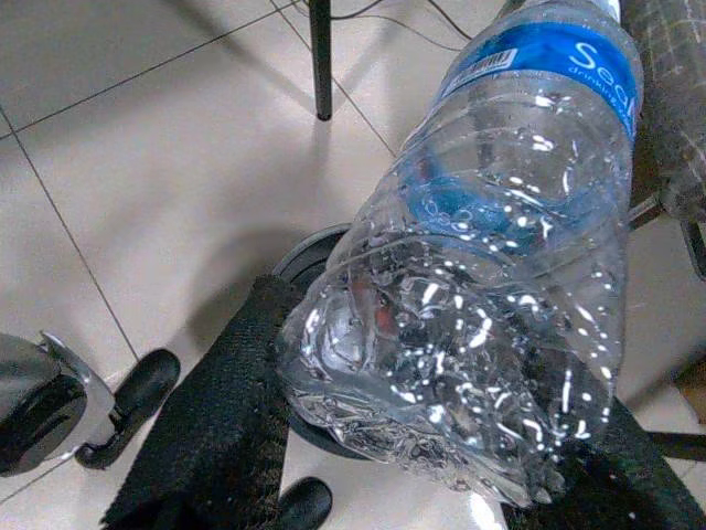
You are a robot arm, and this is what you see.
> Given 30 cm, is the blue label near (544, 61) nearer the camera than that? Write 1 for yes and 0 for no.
1
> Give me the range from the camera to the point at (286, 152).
78.4 cm
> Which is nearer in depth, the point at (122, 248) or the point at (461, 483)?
the point at (461, 483)
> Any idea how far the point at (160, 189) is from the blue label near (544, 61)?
73.7 cm
